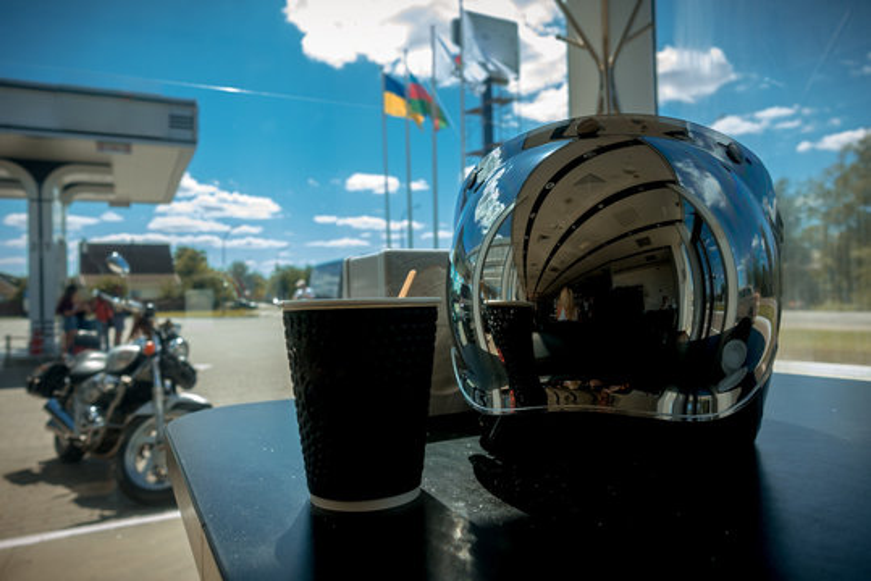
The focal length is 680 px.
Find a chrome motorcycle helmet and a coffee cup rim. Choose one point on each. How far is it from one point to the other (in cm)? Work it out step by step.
Chrome motorcycle helmet: pixel (616, 283), depth ≈ 40.9 cm
Coffee cup rim: pixel (359, 304), depth ≈ 38.7 cm
Offset in the image plane ≈ 15.3 cm
Depth offset = 40.9 − 38.7 = 2.2 cm
Total distance = √(offset in the image plane² + depth offset²) = √(15.3² + 2.2²) = 15.5 cm
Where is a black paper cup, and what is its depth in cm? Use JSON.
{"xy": [362, 396], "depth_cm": 38.8}
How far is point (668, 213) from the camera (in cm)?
40.8
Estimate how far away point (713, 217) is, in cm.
40.8
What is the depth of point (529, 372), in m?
0.42
